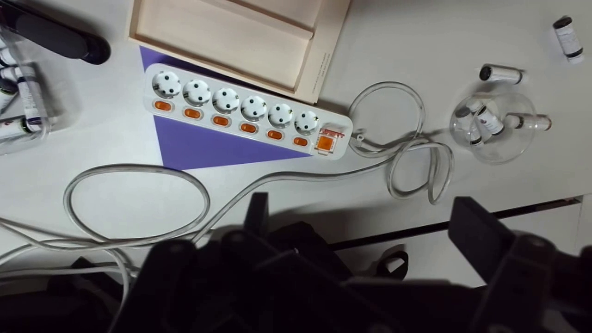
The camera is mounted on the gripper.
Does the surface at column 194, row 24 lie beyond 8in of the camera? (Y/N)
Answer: Y.
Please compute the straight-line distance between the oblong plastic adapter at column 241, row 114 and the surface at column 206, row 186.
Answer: 5.8in.
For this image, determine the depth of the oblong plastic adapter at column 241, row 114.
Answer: 20.0in.
